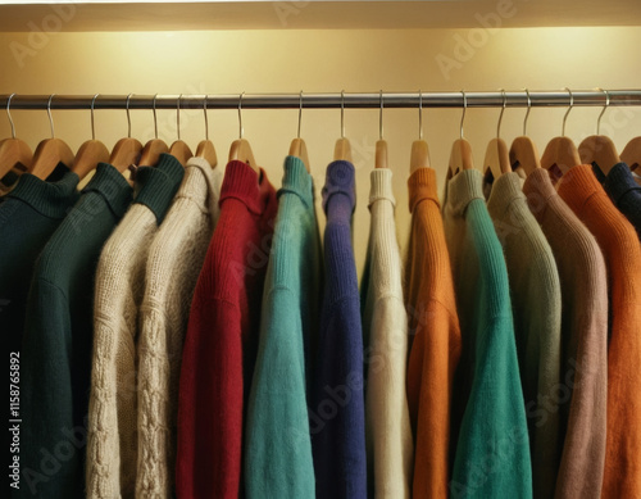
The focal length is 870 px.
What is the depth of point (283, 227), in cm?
135.5
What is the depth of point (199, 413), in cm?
125.8
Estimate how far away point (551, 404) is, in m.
1.286
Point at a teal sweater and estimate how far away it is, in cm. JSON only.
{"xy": [64, 340], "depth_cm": 124.9}
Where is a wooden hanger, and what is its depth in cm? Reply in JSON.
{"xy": [560, 150], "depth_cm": 159.0}
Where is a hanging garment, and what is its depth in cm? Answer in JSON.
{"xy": [431, 338], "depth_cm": 127.1}
